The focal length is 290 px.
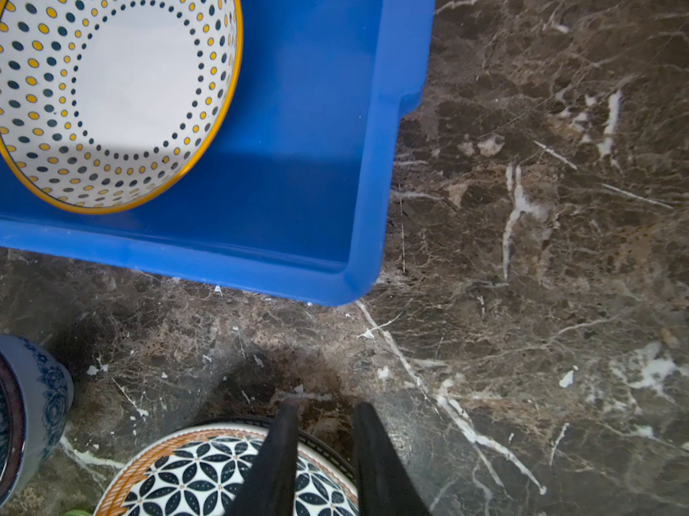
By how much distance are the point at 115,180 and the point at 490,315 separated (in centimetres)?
28.3

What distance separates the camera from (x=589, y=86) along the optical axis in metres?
0.194

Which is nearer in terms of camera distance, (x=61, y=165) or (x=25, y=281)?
(x=61, y=165)

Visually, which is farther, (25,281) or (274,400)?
(25,281)

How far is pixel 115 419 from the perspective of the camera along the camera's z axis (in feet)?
0.741

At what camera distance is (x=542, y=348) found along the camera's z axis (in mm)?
193

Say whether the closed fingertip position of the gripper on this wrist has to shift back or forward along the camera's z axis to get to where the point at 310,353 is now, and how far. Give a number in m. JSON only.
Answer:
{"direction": "forward", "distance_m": 0.115}

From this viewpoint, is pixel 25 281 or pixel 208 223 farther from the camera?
pixel 25 281

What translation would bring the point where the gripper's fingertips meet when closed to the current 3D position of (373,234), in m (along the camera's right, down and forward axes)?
(0.018, -0.058, 0.015)

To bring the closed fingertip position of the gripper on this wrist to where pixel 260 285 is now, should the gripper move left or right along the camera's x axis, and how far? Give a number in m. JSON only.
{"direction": "left", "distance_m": 0.027}

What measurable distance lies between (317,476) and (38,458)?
0.617 feet

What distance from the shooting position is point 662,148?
188 mm

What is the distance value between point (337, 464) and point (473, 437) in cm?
9.4

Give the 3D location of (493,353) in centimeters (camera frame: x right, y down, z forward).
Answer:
(9.6, 5.8, 19.6)

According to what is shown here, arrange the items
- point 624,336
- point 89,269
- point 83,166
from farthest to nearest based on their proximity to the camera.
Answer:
point 89,269 > point 83,166 > point 624,336

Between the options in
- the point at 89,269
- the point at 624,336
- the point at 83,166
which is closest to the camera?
the point at 624,336

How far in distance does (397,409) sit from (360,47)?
23.8 centimetres

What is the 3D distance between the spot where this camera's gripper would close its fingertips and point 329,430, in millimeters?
130

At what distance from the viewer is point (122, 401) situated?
22.6 centimetres

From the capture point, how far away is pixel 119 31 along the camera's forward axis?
8.33 inches

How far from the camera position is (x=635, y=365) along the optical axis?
0.615 ft

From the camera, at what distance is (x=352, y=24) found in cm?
20.6

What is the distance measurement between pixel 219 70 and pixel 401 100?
15.7 cm

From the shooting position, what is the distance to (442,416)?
0.652 ft

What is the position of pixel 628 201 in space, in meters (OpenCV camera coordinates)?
(0.174, -0.033, 0.190)

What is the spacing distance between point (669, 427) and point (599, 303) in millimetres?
76

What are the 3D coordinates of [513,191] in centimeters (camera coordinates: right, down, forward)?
(11.0, -4.1, 19.7)
